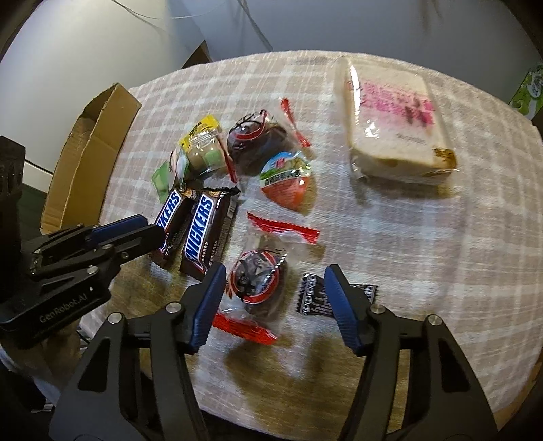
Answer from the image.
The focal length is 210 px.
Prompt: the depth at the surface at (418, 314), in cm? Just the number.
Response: 10.8

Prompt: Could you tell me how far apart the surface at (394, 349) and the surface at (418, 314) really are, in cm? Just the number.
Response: 9.0

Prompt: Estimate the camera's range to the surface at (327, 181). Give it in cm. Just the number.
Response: 15.2

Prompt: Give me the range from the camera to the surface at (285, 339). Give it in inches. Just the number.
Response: 5.1

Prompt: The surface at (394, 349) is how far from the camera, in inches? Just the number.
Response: 1.9

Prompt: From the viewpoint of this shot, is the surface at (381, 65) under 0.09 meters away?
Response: no

